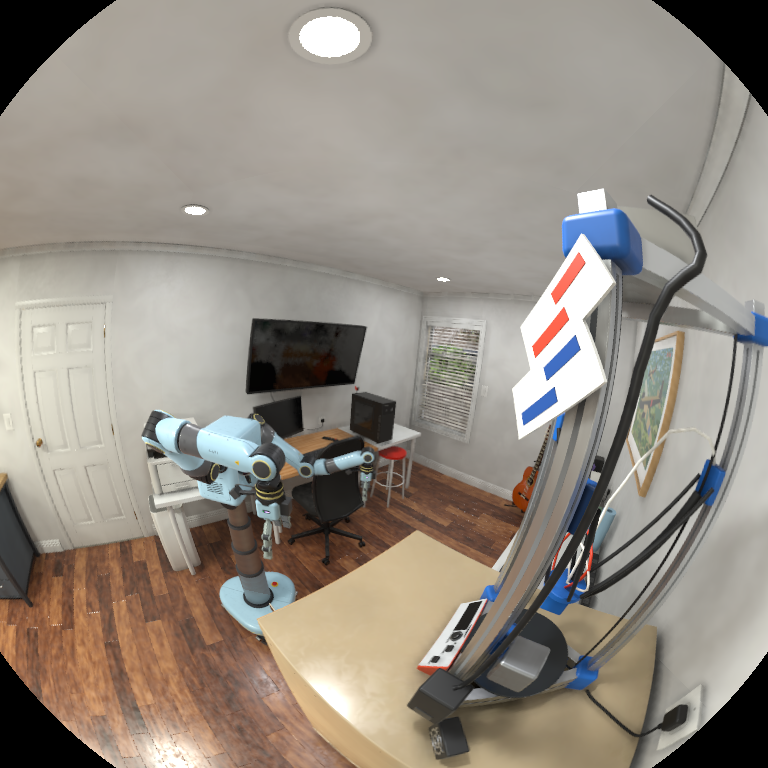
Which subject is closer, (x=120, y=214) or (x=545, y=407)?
(x=545, y=407)

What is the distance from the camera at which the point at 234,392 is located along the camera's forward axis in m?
2.183

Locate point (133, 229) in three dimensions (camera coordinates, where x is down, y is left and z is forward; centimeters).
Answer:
(-95.8, 155.4, 106.5)

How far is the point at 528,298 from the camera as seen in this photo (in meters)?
2.765

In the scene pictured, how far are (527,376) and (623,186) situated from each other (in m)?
1.008

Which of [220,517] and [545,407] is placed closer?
[545,407]

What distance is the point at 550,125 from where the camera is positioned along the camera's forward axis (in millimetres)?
406

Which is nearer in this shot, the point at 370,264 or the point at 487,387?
the point at 370,264

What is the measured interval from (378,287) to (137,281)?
249.2cm

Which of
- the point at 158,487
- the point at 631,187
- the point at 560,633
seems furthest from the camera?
the point at 158,487

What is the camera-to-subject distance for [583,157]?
477 millimetres

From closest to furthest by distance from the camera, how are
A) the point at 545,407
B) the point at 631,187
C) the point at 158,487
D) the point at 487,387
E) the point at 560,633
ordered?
the point at 545,407 < the point at 560,633 < the point at 631,187 < the point at 158,487 < the point at 487,387

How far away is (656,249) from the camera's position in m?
0.099

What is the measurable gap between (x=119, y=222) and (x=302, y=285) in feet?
5.649

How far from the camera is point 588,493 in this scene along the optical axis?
0.137 meters

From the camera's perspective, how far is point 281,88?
37.4 centimetres

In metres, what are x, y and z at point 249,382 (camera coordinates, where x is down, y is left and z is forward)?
(-0.012, 1.072, 2.078)

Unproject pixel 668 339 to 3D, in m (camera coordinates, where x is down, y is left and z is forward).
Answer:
(-0.211, -1.349, 0.838)

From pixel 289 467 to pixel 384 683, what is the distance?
6.504ft

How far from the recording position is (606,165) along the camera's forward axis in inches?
18.15

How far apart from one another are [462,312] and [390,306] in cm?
91.0

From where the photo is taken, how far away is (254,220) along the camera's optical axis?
1.298 metres

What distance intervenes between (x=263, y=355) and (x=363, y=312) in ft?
4.435
